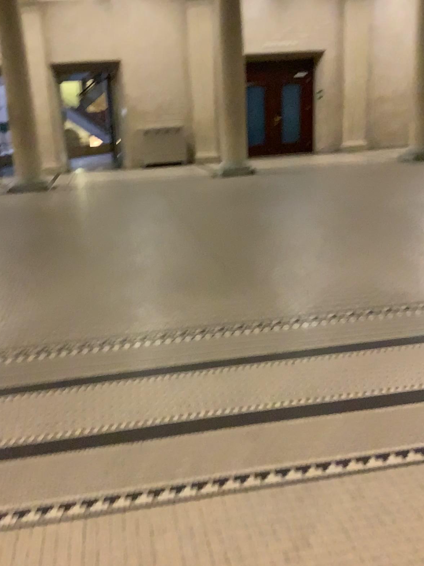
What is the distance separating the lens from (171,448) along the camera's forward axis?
2379 millimetres

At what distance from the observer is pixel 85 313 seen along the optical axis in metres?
4.00

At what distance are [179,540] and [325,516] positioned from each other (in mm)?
497

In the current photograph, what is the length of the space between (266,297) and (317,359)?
1.22 m

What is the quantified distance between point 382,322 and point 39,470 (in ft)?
7.35

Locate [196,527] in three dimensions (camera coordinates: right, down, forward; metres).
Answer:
(-0.05, 0.79, 1.89)

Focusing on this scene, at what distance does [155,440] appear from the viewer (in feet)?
8.04

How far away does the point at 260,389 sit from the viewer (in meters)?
2.86

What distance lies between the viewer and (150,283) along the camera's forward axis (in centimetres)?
464

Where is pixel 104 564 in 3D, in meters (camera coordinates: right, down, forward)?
(-0.34, 0.88, 1.80)

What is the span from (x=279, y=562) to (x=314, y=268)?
3291mm

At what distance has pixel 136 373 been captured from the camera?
311 cm

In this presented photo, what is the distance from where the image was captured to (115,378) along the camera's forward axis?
3.06m

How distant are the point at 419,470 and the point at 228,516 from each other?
0.75 metres

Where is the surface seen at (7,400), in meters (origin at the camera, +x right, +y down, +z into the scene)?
(-1.03, 0.59, 2.87)

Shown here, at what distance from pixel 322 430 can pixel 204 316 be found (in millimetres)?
1671

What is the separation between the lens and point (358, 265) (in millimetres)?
4821

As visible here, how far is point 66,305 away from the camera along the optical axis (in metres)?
4.14
